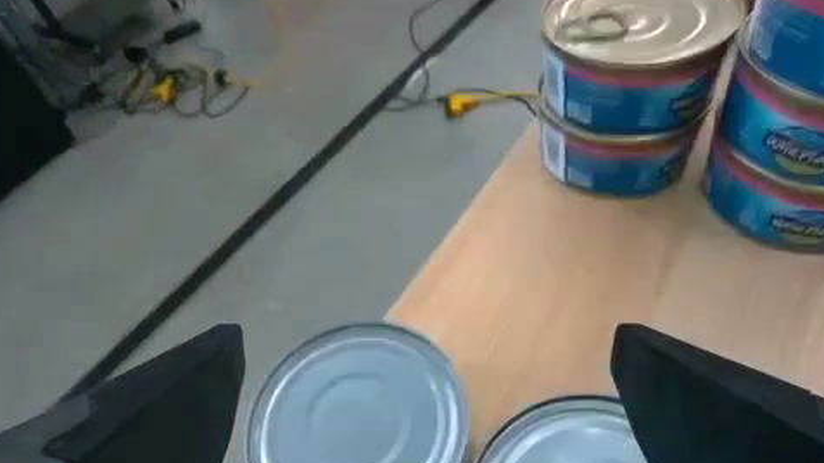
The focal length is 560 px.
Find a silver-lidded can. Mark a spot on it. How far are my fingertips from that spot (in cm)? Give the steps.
Where the fingertips would meet: pixel (431, 347), depth ≈ 11.0 cm
Silver-lidded can: pixel (358, 439), depth ≈ 19.4 cm
Ahead = object depth − fingertip depth = 19.4 − 11.0 = 8.4 cm
Right of the fingertips ≈ -1.7 cm
Down from the fingertips ≈ 4.7 cm
Distance = √(ahead² + right² + down²) = √(8.4² + (-1.7)² + 4.7²) = 9.8 cm
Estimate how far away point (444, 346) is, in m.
0.248
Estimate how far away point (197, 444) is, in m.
0.086
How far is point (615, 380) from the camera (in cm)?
10.7
